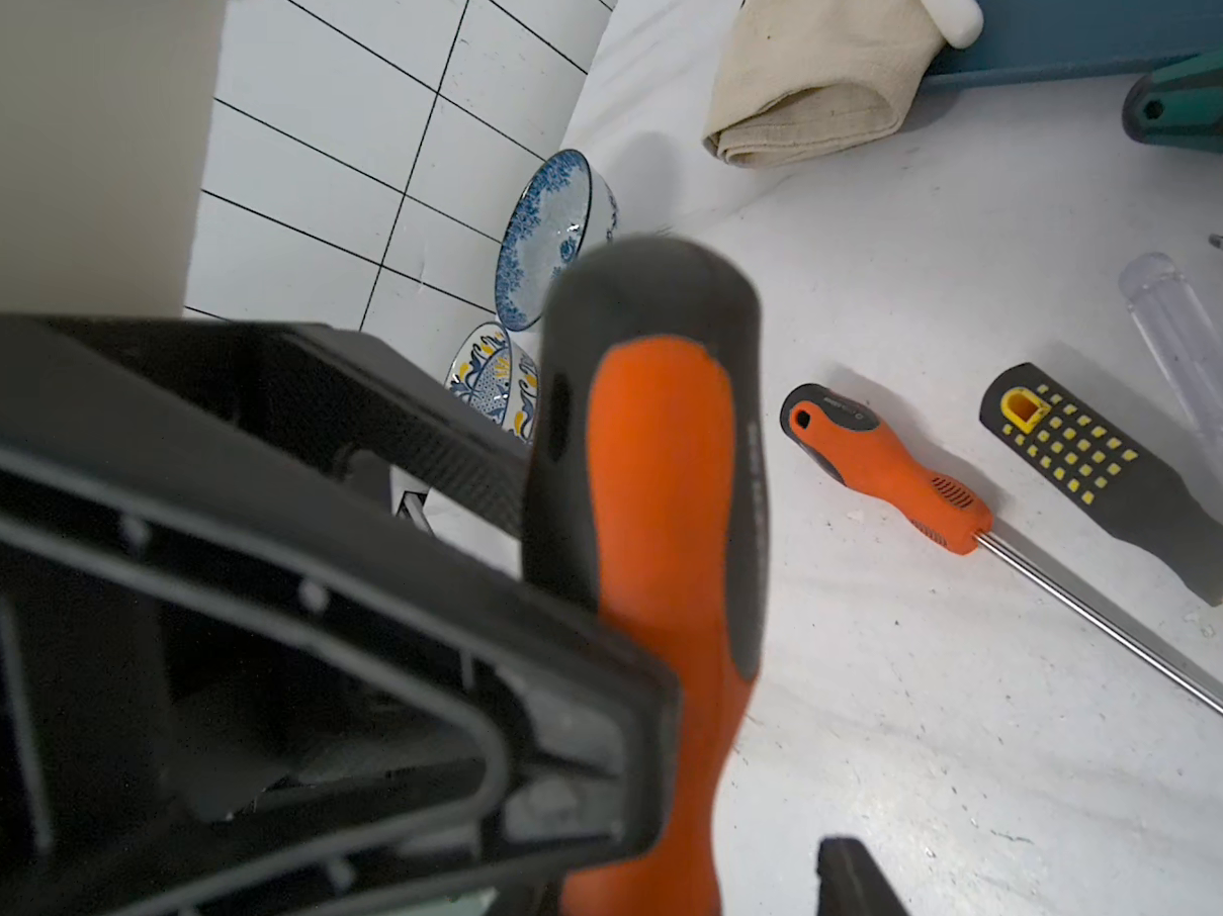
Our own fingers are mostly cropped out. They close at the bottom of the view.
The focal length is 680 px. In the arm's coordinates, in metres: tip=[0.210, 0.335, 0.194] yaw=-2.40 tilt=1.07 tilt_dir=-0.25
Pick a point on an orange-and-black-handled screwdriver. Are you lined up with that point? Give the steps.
Orange-and-black-handled screwdriver: pixel (837, 431)
Where the gripper would land, going straight down: (695, 875)
Error right in the image: about -0.065 m, after correcting for the viewing angle (in raw pixels, the point is right of the landing spot)
Error up in the image: about 0.135 m
Image right, in the arm's axes = (cos(yaw), sin(yaw)) = (cos(-2.40), sin(-2.40)) = (-0.737, -0.675)
Image up, in the arm's axes = (-sin(yaw), cos(yaw)) = (0.675, -0.737)
Move = error right * image right + error up * image up = -0.065 * (-0.737, -0.675) + 0.135 * (0.675, -0.737) = (0.139, -0.056) m
New position = tip + move = (0.210, 0.335) + (0.139, -0.056) = (0.349, 0.279) m
Distance to move = sqrt(0.139^2 + (-0.056)^2) = 0.150 m
Lined up (within 0.02 m)? 0.150 >= 0.02, so no
